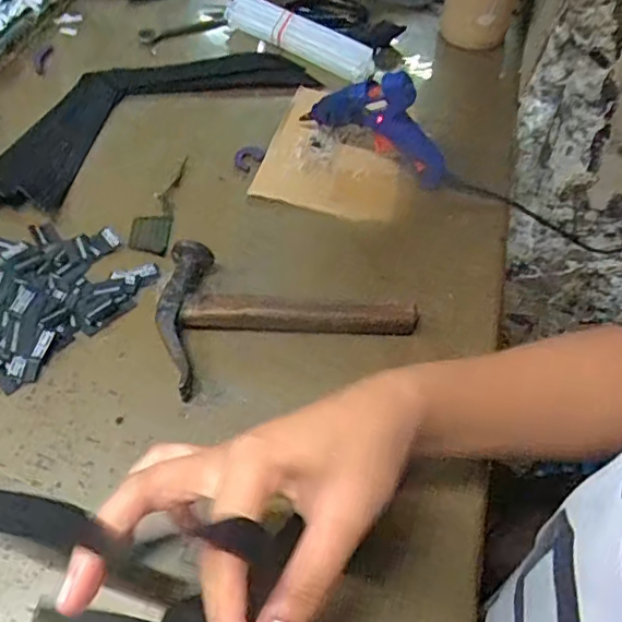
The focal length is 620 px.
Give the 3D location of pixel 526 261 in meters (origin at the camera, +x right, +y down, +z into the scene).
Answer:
(0.244, -0.057, 0.699)

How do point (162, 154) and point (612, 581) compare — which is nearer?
point (612, 581)

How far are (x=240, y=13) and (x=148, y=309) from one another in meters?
0.41

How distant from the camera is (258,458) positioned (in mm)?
247

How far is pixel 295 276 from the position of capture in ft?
1.64

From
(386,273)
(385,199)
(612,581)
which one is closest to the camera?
(612,581)

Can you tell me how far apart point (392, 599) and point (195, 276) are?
0.26m

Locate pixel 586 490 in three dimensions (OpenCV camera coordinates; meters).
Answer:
(0.124, 0.081, 0.281)

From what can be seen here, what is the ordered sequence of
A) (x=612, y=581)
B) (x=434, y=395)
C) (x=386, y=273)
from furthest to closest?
(x=386, y=273) > (x=434, y=395) > (x=612, y=581)

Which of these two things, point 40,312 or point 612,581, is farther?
point 40,312

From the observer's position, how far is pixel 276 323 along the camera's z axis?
0.46 m

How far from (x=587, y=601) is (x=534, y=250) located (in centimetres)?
49.3

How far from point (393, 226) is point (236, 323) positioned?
0.572 feet

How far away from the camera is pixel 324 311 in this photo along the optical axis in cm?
45.8

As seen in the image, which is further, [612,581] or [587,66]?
[587,66]

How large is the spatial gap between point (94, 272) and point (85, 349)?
7.4 centimetres

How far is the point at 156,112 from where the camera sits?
1.969ft

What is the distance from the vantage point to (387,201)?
1.820 ft

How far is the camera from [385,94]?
0.51 m

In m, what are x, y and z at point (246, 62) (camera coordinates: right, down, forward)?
(-0.070, -0.267, 0.653)

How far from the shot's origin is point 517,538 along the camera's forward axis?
0.49 meters

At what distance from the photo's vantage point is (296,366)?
1.472ft

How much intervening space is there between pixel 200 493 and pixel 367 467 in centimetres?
6.9
